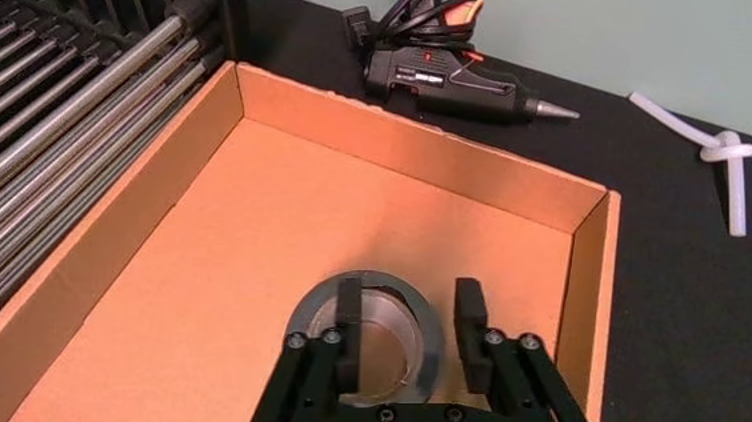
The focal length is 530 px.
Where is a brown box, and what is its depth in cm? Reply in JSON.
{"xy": [247, 208], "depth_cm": 26.0}
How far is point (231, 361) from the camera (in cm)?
21.2
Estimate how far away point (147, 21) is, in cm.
28.8
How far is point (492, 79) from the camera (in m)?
0.30
